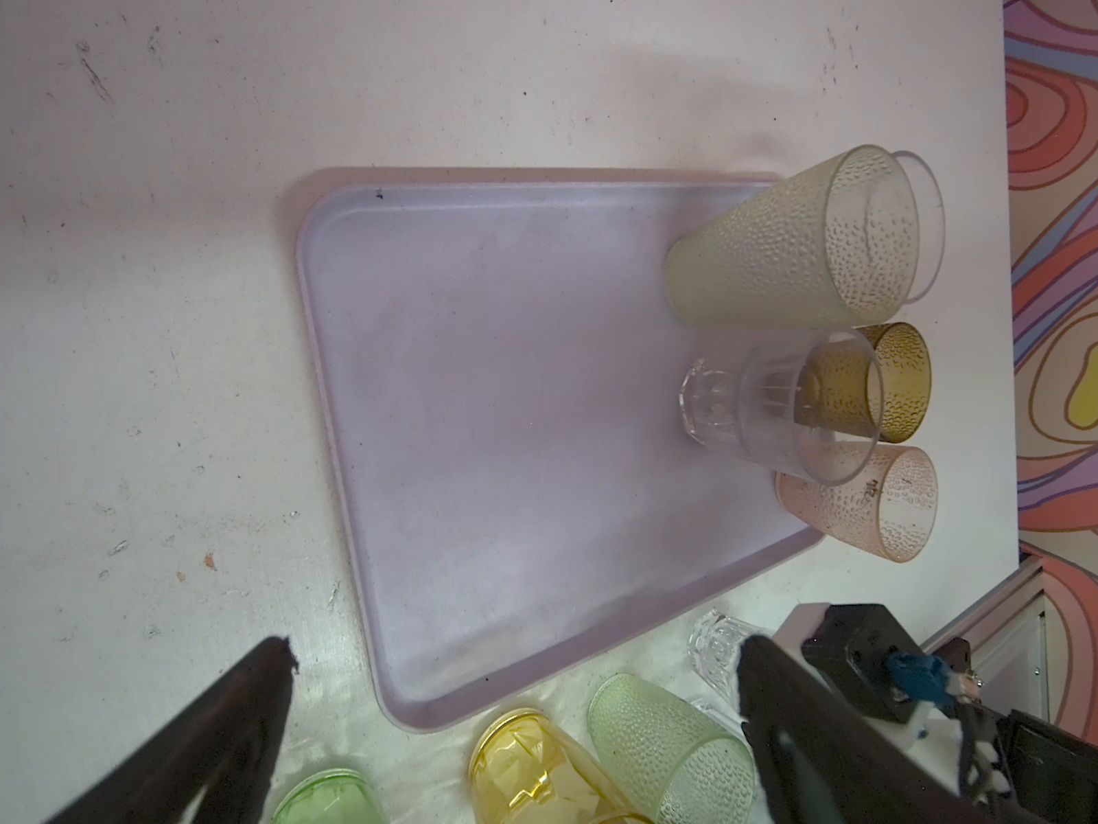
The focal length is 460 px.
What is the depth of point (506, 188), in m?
0.256
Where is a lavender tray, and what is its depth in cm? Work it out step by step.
Location: (493, 428)
Edges: (529, 177), (614, 645)
Apparent size = √((614 − 529)² + (645 − 177)²) = 476 px
Actual size ≈ 27.6 cm
Depth = focal length × actual size ÷ apparent size = 460 × 27.6 ÷ 476 = 26.7 cm
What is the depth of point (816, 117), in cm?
37.5
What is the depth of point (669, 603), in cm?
32.5
